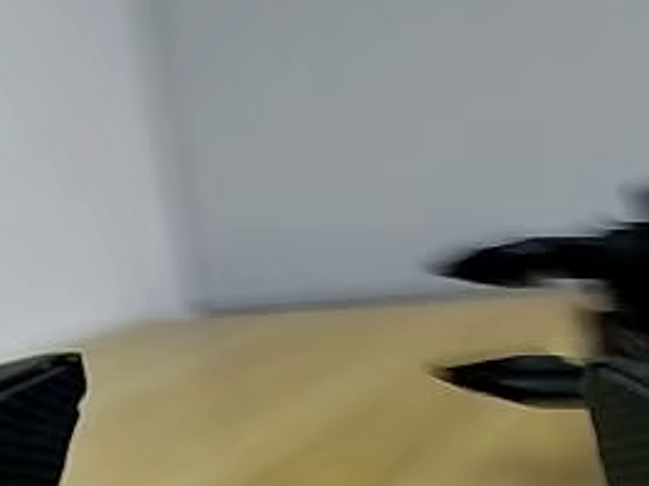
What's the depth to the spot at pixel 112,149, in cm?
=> Roughly 98.0 cm.
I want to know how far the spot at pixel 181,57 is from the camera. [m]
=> Maybe 1.032 m.
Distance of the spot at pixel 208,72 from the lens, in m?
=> It's 1.019 m away.
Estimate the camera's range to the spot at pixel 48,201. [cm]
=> It's roughly 89.4 cm from the lens.
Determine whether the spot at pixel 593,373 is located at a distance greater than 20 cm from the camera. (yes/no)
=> no
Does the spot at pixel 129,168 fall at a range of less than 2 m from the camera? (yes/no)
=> yes
